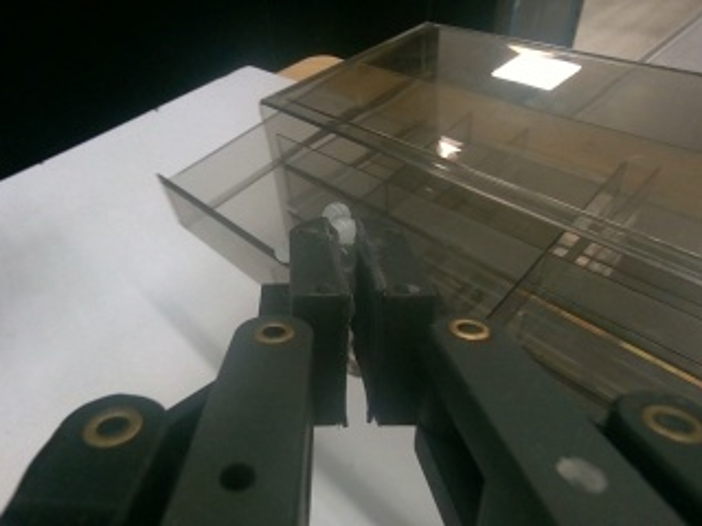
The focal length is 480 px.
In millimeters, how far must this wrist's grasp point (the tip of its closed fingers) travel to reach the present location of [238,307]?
183

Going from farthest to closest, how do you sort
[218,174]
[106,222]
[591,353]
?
[106,222] > [218,174] > [591,353]

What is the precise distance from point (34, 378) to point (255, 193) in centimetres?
16.4

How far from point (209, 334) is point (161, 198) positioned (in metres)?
0.155

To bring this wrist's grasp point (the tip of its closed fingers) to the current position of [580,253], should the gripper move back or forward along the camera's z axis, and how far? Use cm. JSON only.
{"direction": "forward", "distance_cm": 5.0}

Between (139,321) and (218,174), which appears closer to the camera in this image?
(218,174)

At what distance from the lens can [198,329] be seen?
0.893ft

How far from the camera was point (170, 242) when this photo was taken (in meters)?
0.332

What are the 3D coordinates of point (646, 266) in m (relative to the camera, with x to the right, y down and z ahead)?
(0.088, 0.001, 0.151)

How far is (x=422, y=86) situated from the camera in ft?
0.931

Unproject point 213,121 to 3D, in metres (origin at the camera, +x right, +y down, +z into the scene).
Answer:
(-0.135, -0.139, 0.456)

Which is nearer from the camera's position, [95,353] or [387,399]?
[387,399]

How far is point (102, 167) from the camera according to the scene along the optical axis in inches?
16.28

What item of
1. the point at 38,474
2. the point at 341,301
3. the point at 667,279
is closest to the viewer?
the point at 38,474

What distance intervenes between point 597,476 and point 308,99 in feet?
0.743

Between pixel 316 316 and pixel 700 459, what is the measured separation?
2.07 inches

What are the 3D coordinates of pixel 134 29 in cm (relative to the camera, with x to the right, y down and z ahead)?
(-35.4, -38.3, 74.8)

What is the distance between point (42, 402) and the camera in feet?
0.794

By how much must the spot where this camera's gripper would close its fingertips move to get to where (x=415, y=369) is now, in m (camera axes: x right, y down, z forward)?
(0.012, 0.012, -0.030)

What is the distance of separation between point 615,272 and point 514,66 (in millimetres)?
149

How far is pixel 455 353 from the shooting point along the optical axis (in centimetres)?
7.0

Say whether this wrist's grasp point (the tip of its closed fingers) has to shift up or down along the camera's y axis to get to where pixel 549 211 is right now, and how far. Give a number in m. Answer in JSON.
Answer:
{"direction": "up", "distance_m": 0.024}

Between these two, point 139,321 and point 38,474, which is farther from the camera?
point 139,321

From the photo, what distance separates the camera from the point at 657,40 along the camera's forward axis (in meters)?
2.313

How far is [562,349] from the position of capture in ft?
0.620

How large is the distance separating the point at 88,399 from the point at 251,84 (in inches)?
14.99

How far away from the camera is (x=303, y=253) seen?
0.095 metres
